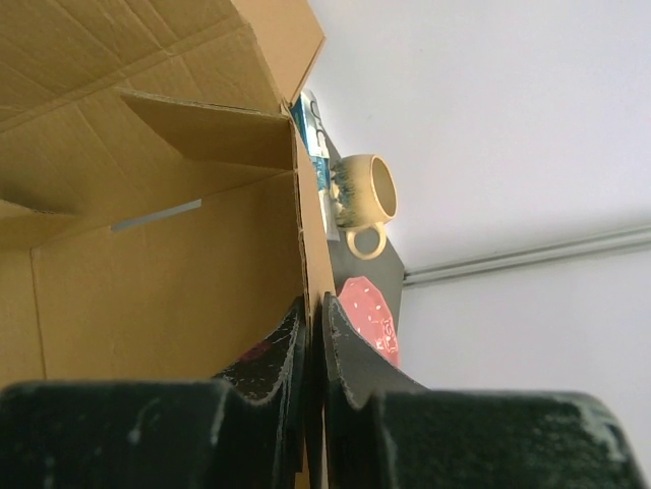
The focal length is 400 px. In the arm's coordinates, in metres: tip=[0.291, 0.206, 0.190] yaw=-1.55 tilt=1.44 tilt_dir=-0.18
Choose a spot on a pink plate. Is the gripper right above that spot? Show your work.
Pink plate: pixel (362, 301)
Going straight down, the gripper lands at: (153, 335)
Offset right in the picture ≈ 0.365 m
Offset up in the picture ≈ 0.136 m
Picture right, in the arm's axes = (cos(yaw), sin(yaw)) = (cos(-1.55), sin(-1.55)) = (0.021, -1.000)
Picture up, in the arm's axes = (-sin(yaw), cos(yaw)) = (1.000, 0.021)
Move = offset right × picture right + offset up × picture up = 0.365 × (0.021, -1.000) + 0.136 × (1.000, 0.021) = (0.144, -0.362) m
New position = tip + move = (0.291, 0.206) + (0.144, -0.362) = (0.435, -0.156) m
Length of the move = √(0.144² + (-0.362)²) = 0.390 m
Lined up (within 0.02 m)? 0.390 ≥ 0.02, so no
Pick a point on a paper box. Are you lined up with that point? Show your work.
Paper box: pixel (120, 129)
Going straight down, the gripper lands at: (153, 335)
Offset right in the picture ≈ -0.055 m
Offset up in the picture ≈ 0.074 m
Picture right, in the arm's axes = (cos(yaw), sin(yaw)) = (cos(-1.55), sin(-1.55)) = (0.021, -1.000)
Picture up, in the arm's axes = (-sin(yaw), cos(yaw)) = (1.000, 0.021)
Move = offset right × picture right + offset up × picture up = -0.055 × (0.021, -1.000) + 0.074 × (1.000, 0.021) = (0.073, 0.057) m
New position = tip + move = (0.291, 0.206) + (0.073, 0.057) = (0.364, 0.263) m
Length of the move = √(0.073² + 0.057²) = 0.093 m
Lined up (within 0.02 m)? 0.093 ≥ 0.02, so no
